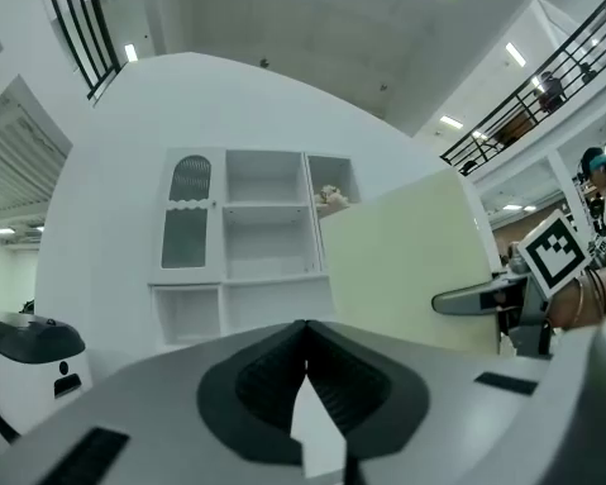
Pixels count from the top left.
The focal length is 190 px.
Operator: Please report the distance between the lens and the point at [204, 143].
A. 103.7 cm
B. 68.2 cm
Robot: A
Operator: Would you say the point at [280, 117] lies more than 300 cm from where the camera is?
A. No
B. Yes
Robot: A
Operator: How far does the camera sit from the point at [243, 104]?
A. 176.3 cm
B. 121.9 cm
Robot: B
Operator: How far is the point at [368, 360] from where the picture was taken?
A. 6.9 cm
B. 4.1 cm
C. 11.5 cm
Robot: A
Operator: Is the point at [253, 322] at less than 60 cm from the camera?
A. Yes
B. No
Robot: B
